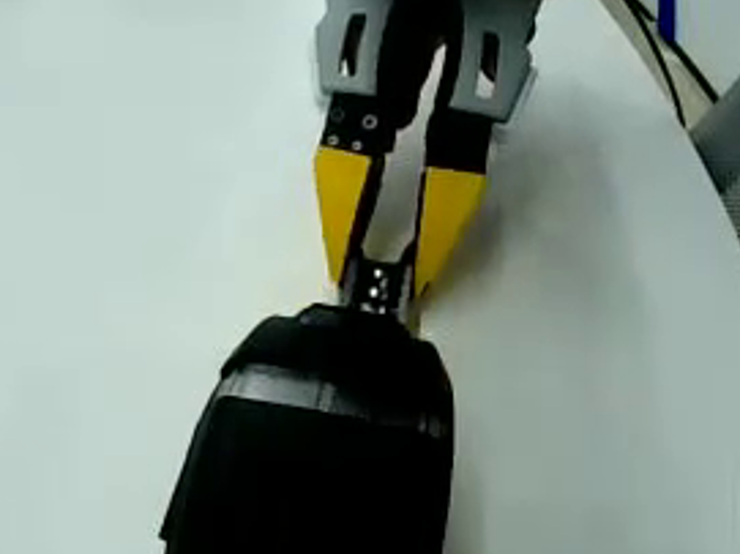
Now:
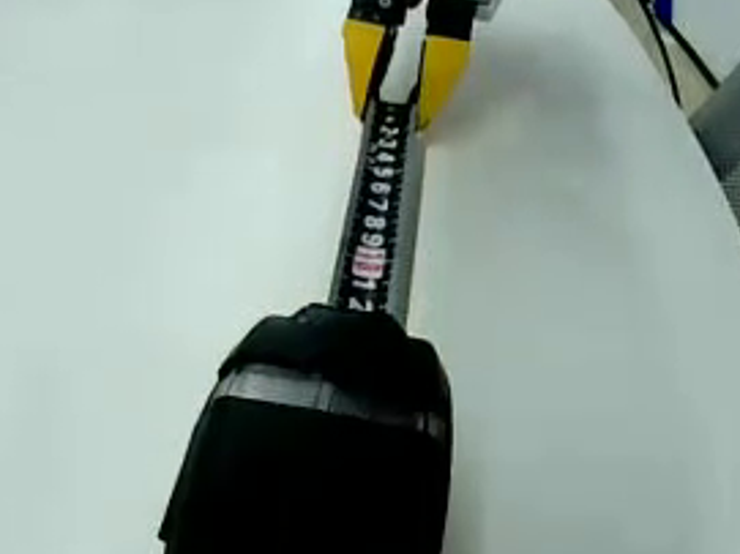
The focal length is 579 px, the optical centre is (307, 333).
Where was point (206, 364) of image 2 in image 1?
[209, 369]
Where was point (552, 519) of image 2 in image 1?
[552, 523]
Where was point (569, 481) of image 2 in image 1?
[568, 486]
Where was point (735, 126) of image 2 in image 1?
[735, 140]
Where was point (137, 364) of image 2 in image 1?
[142, 368]
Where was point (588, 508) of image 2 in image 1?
[587, 513]
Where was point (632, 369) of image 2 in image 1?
[630, 377]
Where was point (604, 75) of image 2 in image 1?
[605, 89]
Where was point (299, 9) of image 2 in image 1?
[303, 25]
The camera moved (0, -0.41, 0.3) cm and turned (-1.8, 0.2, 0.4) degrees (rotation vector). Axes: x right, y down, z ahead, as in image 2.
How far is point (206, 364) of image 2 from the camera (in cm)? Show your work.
Match in image 1: (209, 369)
Lens distortion: small
With the camera's turn undone = (209, 369) rotated by (1.8, -0.2, -0.4) degrees = (207, 351)
Disparity in y = 351 − 364 = -13 px
Pixels from centre = 351 − 333 = 18 px
Depth = (focal length × move down − pixels from centre × move ahead) / disparity = (579 × (-0.41) − 18 × 0.3) / (-13) = (-237.39 − 5.4) / (-13) = -242.79 / (-13) = 18.7 cm
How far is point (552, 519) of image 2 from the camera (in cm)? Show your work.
Match in image 1: (552, 523)
Lens distortion: too large to triangulate
Depth ≈ 15.9 cm
